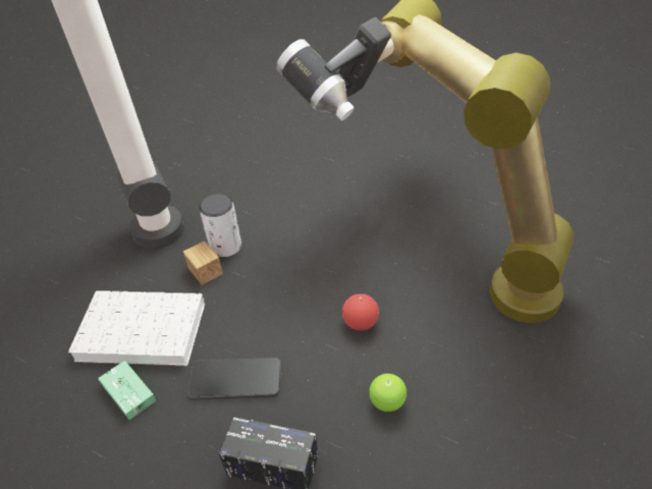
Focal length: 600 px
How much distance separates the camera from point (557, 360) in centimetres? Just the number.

103.9

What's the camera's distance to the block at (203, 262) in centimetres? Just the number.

118.0

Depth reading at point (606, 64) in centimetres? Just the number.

173.7

